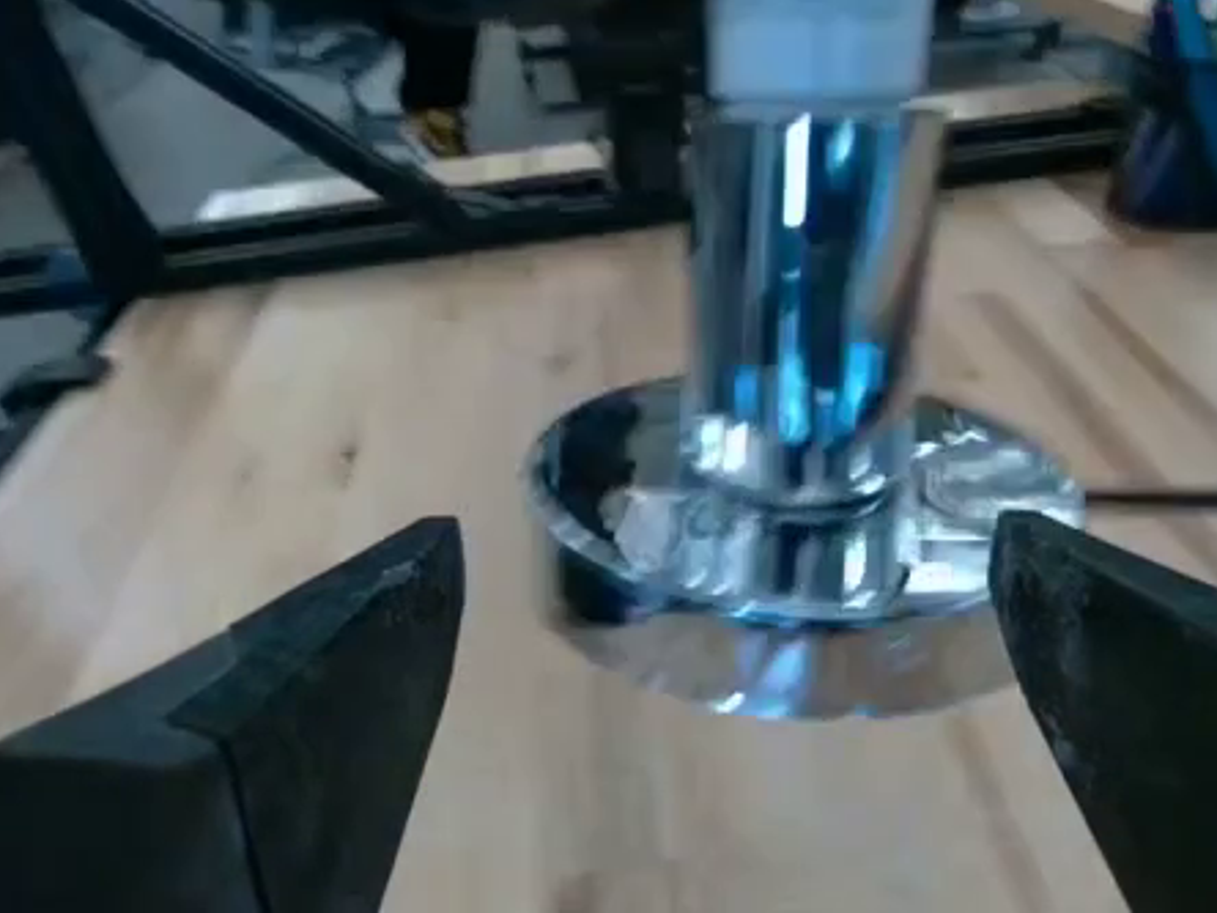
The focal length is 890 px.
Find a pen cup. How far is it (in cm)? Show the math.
Pixel: (1204, 130)
Endpoints: (1179, 228), (1216, 62)
Span in the image = √((1216 − 1179)² + (228 − 62)²) = 170 px
Actual span ≈ 9.4 cm
Depth = focal length × actual span / span in the image = 890 × 9.4 / 170 = 49.2 cm
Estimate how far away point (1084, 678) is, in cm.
8.7
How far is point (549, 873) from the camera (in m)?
0.26
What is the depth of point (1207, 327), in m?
0.44
